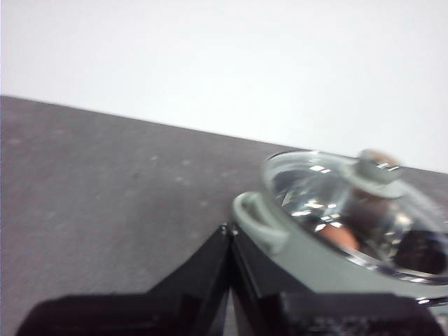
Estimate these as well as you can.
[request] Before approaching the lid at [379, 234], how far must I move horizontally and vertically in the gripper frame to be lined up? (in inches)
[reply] To line the gripper up with the lid at [379, 234] in its own frame, it should move 8.0 in to the right and 6.5 in down.
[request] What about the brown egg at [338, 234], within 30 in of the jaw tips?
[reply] Yes.
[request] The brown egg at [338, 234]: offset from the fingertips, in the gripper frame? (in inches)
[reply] You'd move 5.2 in to the right, 5.6 in down and 9.2 in forward.
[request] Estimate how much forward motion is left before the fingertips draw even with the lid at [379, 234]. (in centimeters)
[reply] About 27.1 cm.
